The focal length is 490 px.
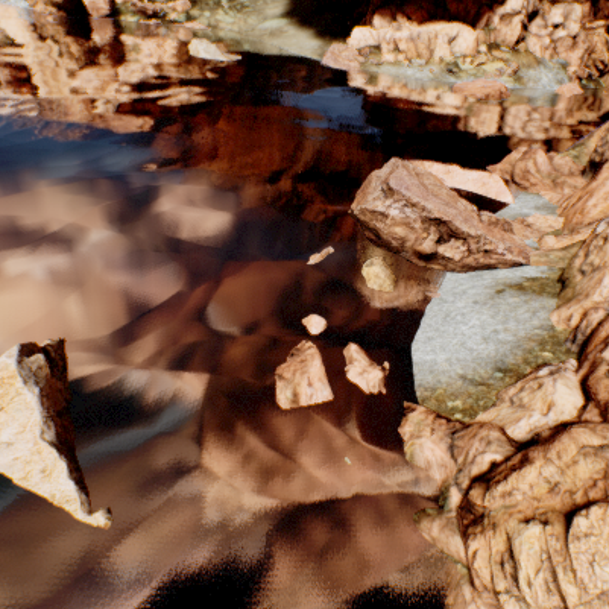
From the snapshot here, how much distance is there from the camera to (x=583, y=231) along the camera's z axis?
43.3 ft

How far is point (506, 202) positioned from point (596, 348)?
1069 centimetres

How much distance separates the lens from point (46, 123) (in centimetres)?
2114

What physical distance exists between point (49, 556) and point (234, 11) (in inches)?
2119

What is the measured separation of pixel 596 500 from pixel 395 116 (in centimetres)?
2454

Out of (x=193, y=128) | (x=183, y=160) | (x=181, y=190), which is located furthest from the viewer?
(x=193, y=128)

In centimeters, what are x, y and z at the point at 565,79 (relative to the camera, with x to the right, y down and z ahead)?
(2257, -1940, 3836)

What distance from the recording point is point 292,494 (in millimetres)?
8143

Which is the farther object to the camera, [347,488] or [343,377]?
[343,377]

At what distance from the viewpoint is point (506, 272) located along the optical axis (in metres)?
13.0

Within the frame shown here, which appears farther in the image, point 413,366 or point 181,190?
point 181,190

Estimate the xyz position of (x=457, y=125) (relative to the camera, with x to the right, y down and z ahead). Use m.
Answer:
(8.73, -10.19, 26.03)

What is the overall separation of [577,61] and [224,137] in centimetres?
3527

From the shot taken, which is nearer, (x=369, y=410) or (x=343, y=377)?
(x=369, y=410)

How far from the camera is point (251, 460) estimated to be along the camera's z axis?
860 cm

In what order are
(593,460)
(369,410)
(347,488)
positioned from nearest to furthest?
(593,460) < (347,488) < (369,410)

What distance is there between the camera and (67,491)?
314 inches

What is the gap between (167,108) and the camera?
79.2 feet

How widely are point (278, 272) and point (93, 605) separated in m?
8.08

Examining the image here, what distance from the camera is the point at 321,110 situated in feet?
86.1

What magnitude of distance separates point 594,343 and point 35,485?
9818mm

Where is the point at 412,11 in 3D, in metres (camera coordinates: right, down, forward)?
(8.95, -24.32, 37.56)

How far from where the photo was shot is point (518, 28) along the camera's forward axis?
37562 mm
